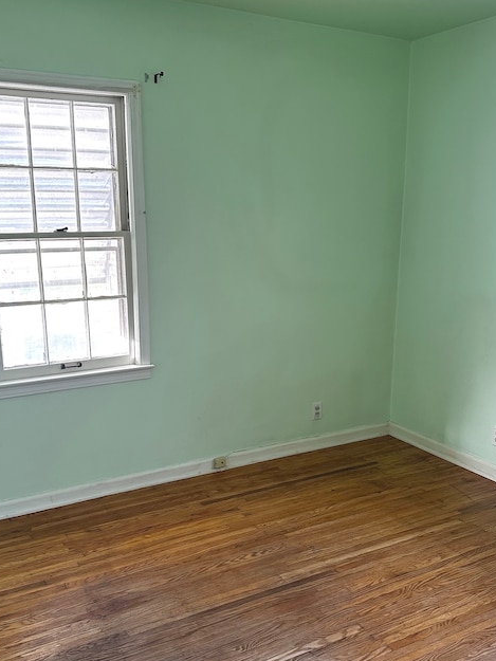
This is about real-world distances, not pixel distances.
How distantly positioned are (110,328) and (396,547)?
1.90 meters

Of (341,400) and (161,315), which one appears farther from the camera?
(341,400)

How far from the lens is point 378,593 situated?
8.20 feet

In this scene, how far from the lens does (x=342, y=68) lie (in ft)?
12.4

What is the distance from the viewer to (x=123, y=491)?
343cm

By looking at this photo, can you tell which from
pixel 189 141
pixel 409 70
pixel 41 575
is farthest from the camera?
pixel 409 70

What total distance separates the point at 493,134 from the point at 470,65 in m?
0.47

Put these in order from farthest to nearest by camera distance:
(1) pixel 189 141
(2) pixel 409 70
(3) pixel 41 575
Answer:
(2) pixel 409 70 > (1) pixel 189 141 > (3) pixel 41 575

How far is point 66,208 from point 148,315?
71 cm

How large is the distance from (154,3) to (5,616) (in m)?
2.98

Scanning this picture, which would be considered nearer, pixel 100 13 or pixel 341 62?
pixel 100 13

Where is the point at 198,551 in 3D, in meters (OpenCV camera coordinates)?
(-0.24, 1.06, 2.83)

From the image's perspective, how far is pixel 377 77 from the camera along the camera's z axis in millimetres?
3943

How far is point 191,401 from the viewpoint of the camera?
11.8 feet

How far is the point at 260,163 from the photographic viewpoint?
3595 mm

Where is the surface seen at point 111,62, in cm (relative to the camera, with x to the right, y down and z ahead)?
(-69, -136, 310)

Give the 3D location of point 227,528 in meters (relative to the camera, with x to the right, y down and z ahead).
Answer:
(-0.10, 1.02, 3.04)

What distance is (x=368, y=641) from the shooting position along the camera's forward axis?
2.21 m

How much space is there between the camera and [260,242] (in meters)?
3.67

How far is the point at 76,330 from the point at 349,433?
2060 millimetres

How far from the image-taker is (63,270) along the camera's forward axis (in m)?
3.17

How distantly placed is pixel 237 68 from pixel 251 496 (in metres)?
2.43

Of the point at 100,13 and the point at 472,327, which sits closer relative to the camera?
the point at 100,13
